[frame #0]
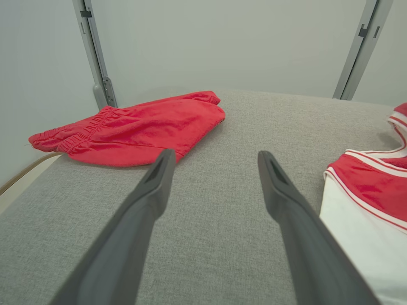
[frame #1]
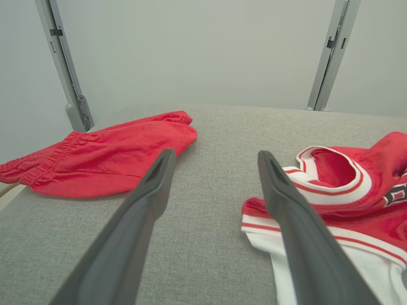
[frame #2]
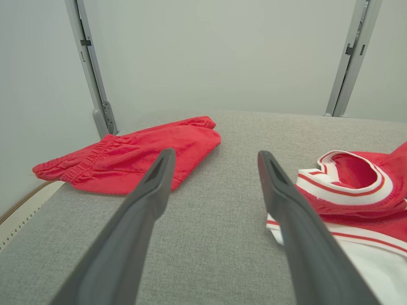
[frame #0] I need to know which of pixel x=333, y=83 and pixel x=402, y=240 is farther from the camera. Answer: Pixel x=333, y=83
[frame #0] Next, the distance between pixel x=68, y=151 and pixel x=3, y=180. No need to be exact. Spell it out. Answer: Three hundred eighty-six millimetres
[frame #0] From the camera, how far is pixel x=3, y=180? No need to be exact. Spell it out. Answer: Five hundred two millimetres
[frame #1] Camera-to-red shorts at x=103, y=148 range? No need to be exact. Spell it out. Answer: Two hundred seventy-nine millimetres
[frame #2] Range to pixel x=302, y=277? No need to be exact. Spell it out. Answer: Sixty-three millimetres
